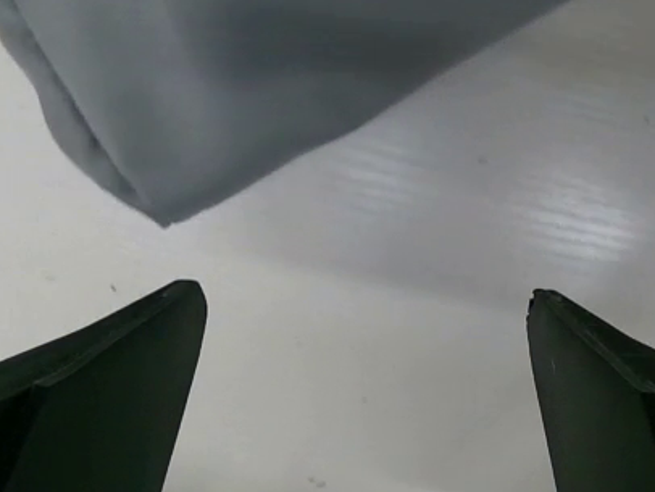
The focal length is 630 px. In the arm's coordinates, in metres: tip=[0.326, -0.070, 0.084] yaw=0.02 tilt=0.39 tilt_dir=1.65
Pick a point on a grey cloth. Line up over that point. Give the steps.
Grey cloth: pixel (213, 4)
Going straight down, the gripper lands at: (377, 177)
Error right in the image ≈ -0.048 m
Error up in the image ≈ 0.056 m
Image right, in the arm's axes = (cos(yaw), sin(yaw)) = (cos(0.02), sin(0.02)) = (1.000, 0.020)
Image up, in the arm's axes = (-sin(yaw), cos(yaw)) = (-0.020, 1.000)
Move = error right × image right + error up × image up = -0.048 × (1.000, 0.020) + 0.056 × (-0.020, 1.000) = (-0.049, 0.055) m
New position = tip + move = (0.326, -0.070) + (-0.049, 0.055) = (0.277, -0.015) m
Length of the move = √((-0.049)² + 0.055²) = 0.074 m
Already lined up (within 0.02 m)? 0.074 ≥ 0.02, so no
